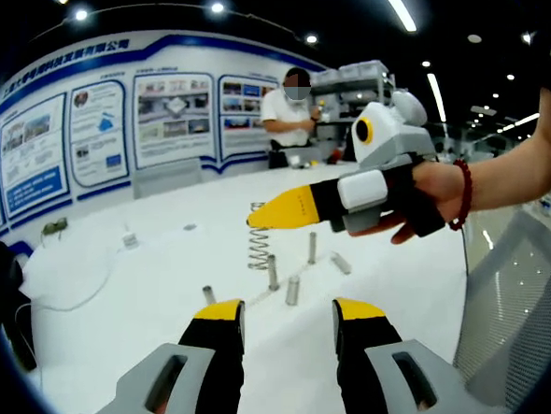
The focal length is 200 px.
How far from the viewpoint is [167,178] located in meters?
0.990

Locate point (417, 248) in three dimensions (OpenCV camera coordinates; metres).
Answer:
(0.298, 0.087, 0.332)

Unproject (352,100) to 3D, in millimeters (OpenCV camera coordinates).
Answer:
(1492, -2105, 3292)

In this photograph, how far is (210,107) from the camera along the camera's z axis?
2.036m

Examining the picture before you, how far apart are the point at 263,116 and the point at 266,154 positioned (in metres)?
1.224

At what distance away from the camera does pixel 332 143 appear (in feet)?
8.449

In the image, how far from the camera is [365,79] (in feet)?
6.033

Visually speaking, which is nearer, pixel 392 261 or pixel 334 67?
pixel 392 261

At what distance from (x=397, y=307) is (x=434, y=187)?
173 mm

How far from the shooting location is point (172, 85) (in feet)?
5.419

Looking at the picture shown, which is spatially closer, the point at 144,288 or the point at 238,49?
the point at 144,288

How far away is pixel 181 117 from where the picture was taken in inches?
72.87

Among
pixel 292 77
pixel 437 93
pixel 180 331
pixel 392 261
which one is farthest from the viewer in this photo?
pixel 437 93

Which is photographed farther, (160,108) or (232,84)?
(232,84)

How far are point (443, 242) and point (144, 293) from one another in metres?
0.613

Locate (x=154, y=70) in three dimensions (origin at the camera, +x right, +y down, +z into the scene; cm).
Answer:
(-132.3, -145.6, 145.6)

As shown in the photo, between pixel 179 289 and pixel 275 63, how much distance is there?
10.200 ft

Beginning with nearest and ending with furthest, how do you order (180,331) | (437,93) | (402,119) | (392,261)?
(402,119), (180,331), (392,261), (437,93)

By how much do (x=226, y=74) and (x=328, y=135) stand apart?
190.7 cm

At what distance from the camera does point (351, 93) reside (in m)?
3.258

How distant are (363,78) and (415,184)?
96.61 inches

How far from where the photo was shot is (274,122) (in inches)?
59.60

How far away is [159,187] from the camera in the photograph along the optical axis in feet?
3.171
